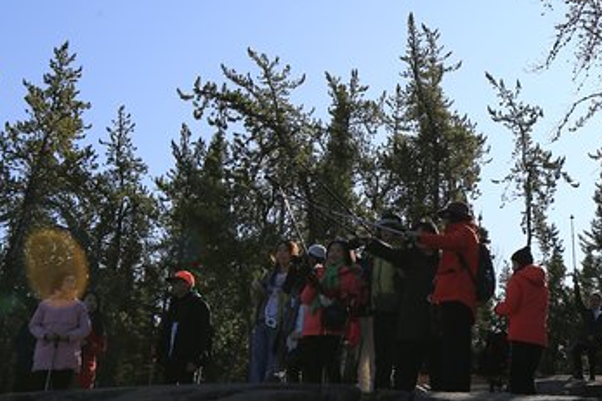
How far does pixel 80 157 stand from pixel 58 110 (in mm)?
2267

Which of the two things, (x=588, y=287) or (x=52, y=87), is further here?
(x=588, y=287)

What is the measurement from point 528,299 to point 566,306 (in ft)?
116

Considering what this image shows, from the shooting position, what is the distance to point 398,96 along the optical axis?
39421mm

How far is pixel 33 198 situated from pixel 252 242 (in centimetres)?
848

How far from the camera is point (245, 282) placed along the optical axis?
33.7 meters

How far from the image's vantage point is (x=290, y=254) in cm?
1231

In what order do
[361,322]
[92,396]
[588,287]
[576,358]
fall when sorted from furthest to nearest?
[588,287]
[576,358]
[361,322]
[92,396]

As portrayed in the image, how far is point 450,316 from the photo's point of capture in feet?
32.4

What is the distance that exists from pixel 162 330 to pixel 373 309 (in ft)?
10.8

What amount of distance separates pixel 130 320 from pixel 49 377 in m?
31.4

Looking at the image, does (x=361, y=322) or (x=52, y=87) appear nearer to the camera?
(x=361, y=322)

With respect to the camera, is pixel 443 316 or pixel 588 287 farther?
pixel 588 287

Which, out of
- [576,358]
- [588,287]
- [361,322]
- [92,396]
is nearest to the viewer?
[92,396]

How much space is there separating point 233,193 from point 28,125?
9.11m

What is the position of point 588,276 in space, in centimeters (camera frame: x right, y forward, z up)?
(1512, 4956, -404)

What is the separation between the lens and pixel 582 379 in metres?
22.4

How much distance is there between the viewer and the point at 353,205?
108ft

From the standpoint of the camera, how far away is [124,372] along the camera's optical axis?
45955 millimetres

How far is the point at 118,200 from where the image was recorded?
43523mm

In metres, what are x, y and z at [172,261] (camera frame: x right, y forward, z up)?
(-5.18, 40.06, -2.46)

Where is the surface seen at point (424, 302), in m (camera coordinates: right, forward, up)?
(1.29, 10.04, -1.07)

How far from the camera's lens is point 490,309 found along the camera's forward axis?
129 feet
